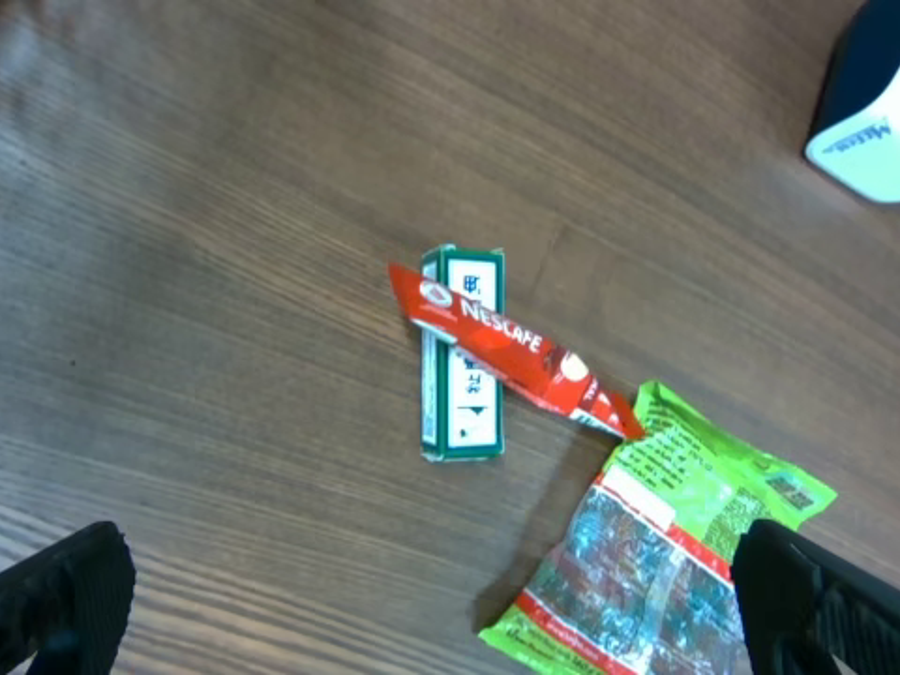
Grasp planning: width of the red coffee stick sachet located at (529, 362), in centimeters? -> 2.6 cm
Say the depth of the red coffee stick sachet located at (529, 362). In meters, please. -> 0.282 m
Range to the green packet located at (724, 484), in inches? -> 12.6 in
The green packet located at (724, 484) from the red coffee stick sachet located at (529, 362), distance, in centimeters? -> 13.4 cm
